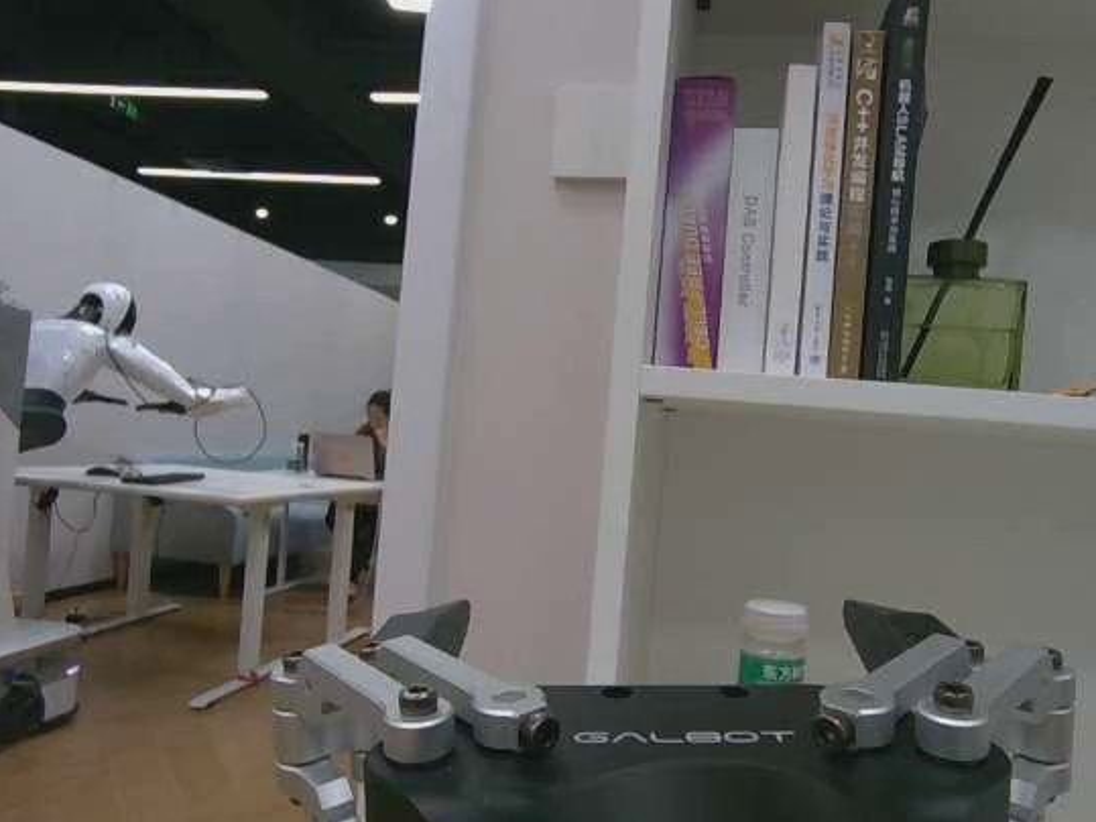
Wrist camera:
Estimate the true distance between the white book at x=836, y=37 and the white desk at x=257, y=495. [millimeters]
2745
